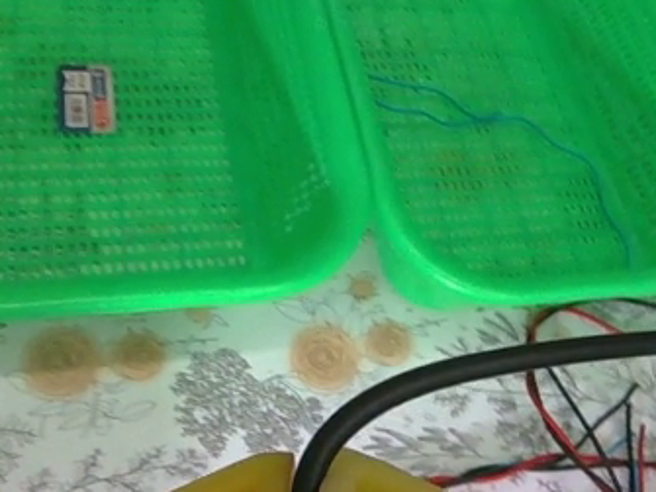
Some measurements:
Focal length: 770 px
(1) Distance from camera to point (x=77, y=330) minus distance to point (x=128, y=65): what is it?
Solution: -8.8 centimetres.
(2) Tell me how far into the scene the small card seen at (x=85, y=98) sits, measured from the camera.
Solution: 48.0 centimetres.
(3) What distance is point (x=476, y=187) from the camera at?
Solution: 53.5 centimetres.
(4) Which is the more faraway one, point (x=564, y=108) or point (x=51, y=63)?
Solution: Point (x=564, y=108).
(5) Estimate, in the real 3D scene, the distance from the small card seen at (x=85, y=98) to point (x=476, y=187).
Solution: 27.0 centimetres.
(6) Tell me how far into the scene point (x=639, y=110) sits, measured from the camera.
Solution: 55.2 centimetres.
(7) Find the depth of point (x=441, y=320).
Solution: 48.1 centimetres.
